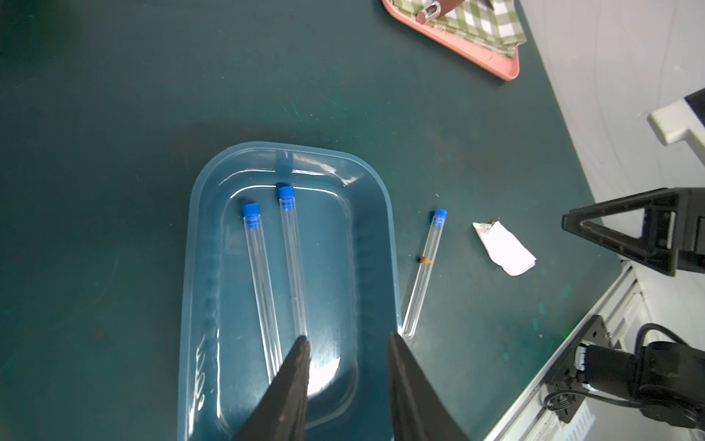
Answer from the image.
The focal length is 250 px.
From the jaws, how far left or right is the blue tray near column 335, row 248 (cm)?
left by 1.5
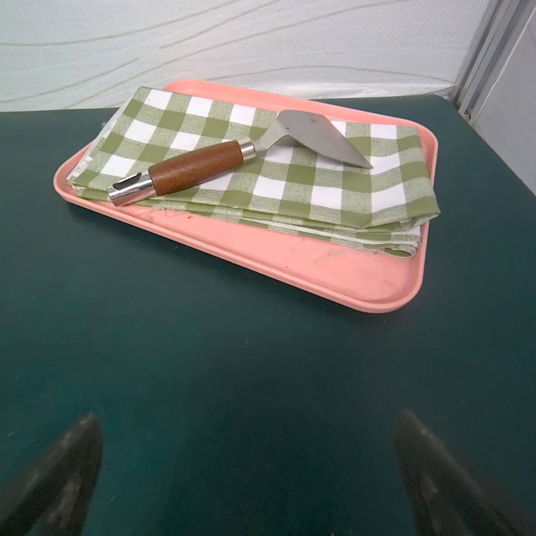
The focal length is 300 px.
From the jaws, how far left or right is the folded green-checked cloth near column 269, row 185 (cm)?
right by 1.8
